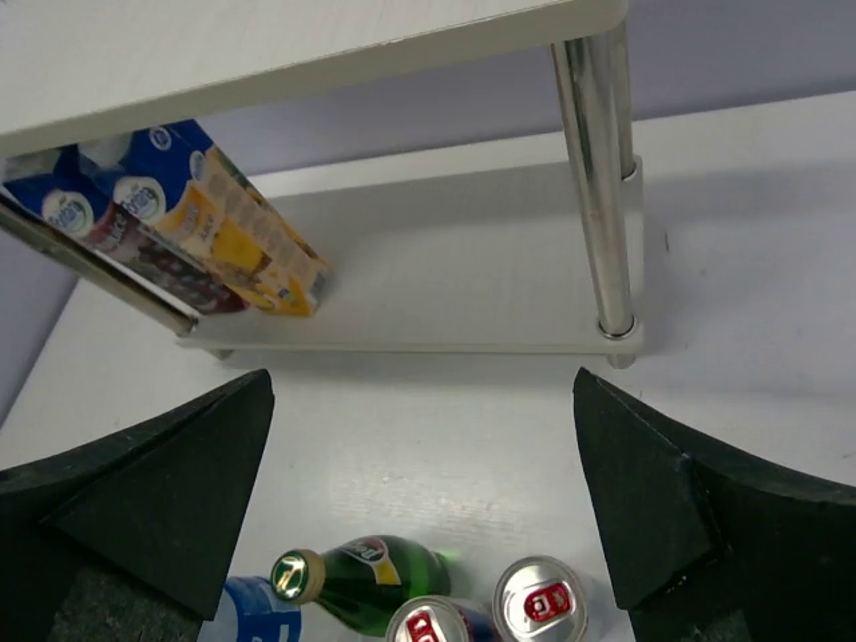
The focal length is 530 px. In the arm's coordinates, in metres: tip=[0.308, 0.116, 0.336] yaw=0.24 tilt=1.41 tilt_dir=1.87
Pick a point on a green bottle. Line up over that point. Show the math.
Green bottle: pixel (361, 581)
Spot straight below the gripper: (584, 536)
Offset right in the image ≈ -0.122 m
Offset up in the image ≈ -0.037 m
Image right, in the arm's axes = (cos(yaw), sin(yaw)) = (cos(0.24), sin(0.24)) = (0.971, 0.238)
Image up, in the arm's axes = (-sin(yaw), cos(yaw)) = (-0.238, 0.971)
Move = offset right × image right + offset up × image up = -0.122 × (0.971, 0.238) + (-0.037) × (-0.238, 0.971) = (-0.110, -0.065) m
Goal = tip + move = (0.308, 0.116) + (-0.110, -0.065) = (0.198, 0.051) m
Distance to move = √((-0.110)² + (-0.065)²) = 0.128 m
Lined up to begin with (within 0.02 m)? 0.128 ≥ 0.02, so no
